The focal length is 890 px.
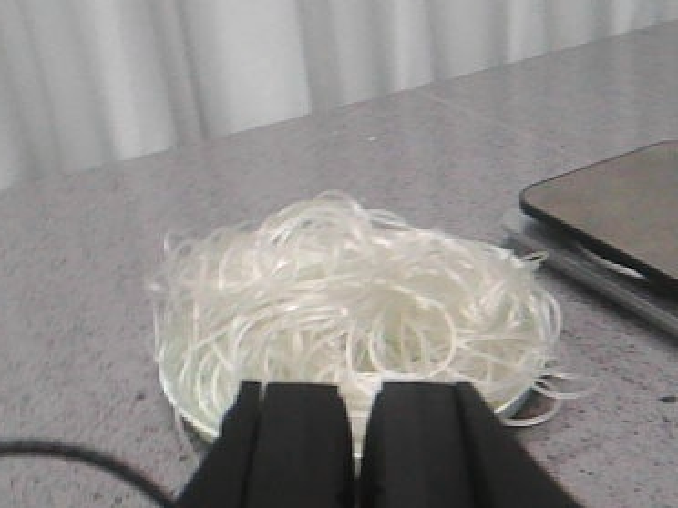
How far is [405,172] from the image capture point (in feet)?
2.160

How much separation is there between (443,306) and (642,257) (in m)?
0.117

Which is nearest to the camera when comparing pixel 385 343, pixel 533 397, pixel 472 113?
pixel 385 343

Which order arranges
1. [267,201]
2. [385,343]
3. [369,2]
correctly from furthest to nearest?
[369,2] → [267,201] → [385,343]

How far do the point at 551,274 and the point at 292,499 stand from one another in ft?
1.380

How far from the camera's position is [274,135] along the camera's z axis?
767mm

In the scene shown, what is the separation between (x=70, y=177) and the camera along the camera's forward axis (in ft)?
2.415

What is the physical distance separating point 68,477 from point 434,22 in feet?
1.972

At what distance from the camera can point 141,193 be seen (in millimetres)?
683

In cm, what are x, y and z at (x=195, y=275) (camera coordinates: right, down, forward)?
(-6.3, 1.0, 39.7)

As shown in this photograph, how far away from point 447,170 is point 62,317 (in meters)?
0.290

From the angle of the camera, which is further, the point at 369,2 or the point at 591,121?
the point at 369,2

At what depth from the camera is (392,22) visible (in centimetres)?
82.6

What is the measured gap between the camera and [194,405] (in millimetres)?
379

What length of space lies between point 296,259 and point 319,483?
0.948 ft

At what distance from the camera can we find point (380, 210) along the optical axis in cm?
59.7

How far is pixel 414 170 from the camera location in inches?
25.97

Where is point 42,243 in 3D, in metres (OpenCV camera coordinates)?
(-0.203, -0.008, 0.620)

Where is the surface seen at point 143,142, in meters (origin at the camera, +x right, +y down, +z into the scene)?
(-0.165, -0.094, 0.754)

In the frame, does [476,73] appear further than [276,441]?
Yes

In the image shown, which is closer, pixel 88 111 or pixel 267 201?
pixel 267 201

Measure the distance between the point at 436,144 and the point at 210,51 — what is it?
0.730 feet

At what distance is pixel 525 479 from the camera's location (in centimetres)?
9.0
